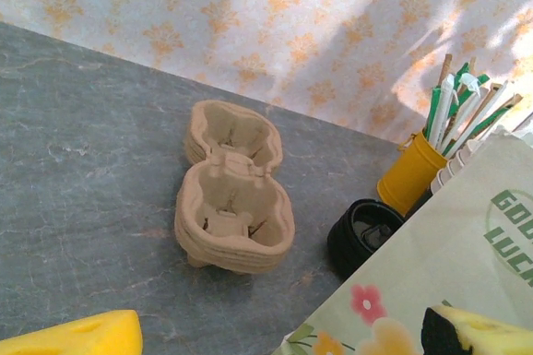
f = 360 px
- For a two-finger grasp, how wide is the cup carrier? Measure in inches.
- Close to 4 inches.
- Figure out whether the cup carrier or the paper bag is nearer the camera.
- The paper bag, by the look of it.
